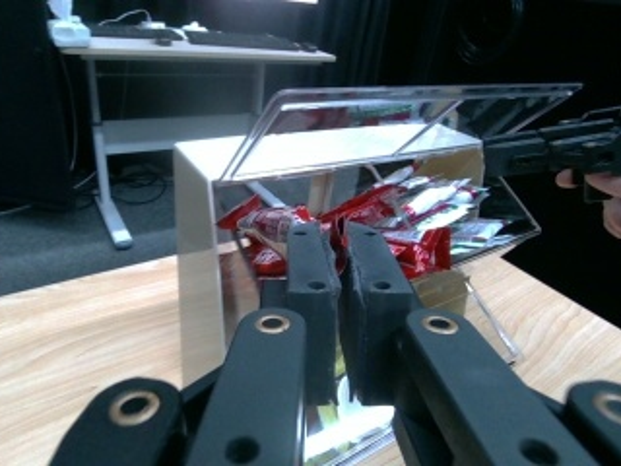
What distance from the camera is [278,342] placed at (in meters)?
0.07

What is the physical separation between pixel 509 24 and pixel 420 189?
1.55 metres

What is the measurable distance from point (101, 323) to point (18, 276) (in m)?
1.24

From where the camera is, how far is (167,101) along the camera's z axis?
1.99 meters

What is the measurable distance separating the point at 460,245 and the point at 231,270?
170mm

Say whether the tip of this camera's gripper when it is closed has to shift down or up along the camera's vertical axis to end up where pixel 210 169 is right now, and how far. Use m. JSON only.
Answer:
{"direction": "up", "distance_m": 0.046}

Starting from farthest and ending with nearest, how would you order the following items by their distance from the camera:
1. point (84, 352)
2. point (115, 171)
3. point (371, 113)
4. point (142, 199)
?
point (115, 171)
point (142, 199)
point (84, 352)
point (371, 113)

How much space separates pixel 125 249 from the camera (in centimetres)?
163.8

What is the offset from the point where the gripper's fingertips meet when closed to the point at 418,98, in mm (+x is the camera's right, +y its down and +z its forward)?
(55, -82, 121)

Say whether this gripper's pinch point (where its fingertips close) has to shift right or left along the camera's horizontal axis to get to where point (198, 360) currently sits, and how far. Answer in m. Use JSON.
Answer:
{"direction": "left", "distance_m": 0.094}

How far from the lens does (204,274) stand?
0.28 meters

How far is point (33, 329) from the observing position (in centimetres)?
43.5

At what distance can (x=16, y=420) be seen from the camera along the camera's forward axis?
35.1cm

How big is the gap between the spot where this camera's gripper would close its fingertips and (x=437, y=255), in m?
0.17

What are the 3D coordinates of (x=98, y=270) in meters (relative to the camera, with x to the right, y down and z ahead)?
(-0.780, 0.139, 1.505)

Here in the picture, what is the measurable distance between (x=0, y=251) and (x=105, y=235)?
0.37 metres

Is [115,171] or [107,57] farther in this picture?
[115,171]

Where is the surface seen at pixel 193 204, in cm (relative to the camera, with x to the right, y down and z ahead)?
(-7.7, -1.8, 27.3)

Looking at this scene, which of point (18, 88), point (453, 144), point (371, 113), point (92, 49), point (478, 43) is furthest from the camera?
point (478, 43)

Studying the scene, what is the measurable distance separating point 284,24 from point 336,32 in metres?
0.32

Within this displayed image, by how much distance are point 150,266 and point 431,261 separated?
1.350 ft

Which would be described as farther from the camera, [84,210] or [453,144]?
[84,210]

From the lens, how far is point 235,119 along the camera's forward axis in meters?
2.08

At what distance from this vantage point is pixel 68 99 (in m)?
1.74

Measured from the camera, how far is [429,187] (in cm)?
34.8

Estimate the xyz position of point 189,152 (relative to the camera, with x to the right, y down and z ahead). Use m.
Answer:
(-0.079, -0.052, 0.270)
